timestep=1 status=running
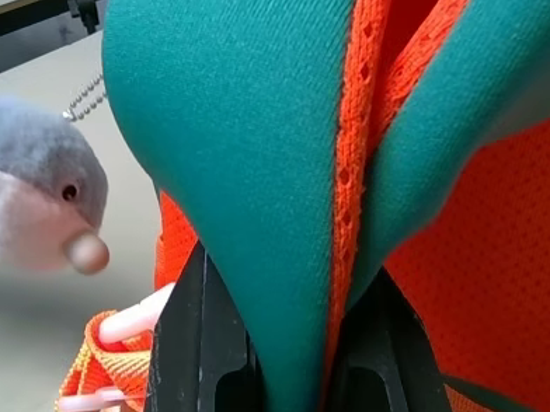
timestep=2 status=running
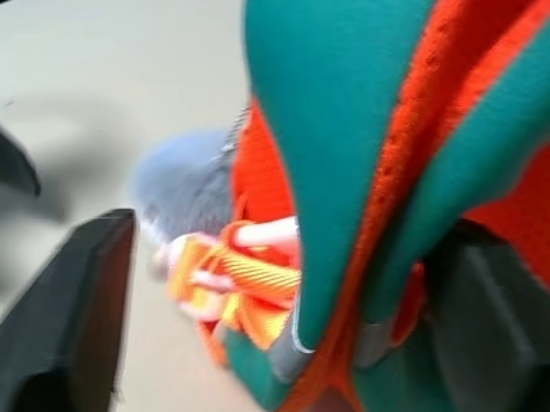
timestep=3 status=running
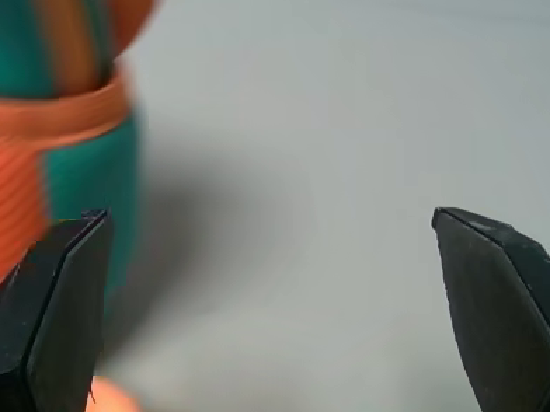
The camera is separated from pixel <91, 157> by one hundred forty-six millimetres.
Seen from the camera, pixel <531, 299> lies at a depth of eighty-nine millimetres.
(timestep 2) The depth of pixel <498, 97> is eighty-eight millimetres.
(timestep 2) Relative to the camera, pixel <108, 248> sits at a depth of one hundred three millimetres.
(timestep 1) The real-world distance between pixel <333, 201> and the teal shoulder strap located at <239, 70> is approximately twenty-one millimetres.
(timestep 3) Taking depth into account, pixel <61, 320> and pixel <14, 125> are sixty-eight millimetres apart.
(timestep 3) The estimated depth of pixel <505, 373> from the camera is ninety-two millimetres.
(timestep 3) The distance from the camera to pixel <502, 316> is ninety-five millimetres.
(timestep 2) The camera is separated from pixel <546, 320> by ninety millimetres.
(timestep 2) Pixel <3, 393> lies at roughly seventy-two millimetres from the camera.
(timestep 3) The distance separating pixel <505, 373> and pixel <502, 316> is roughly nine millimetres.
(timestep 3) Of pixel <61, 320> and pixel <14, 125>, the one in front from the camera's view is pixel <61, 320>.
